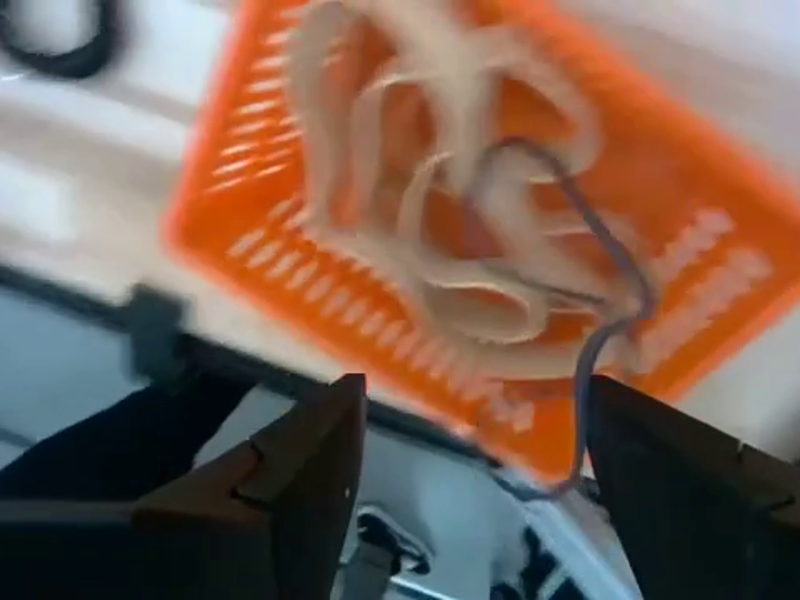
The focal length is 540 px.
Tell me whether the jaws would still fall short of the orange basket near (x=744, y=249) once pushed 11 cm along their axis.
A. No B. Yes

A. No

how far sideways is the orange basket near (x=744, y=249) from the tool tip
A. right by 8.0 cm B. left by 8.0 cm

A. right by 8.0 cm

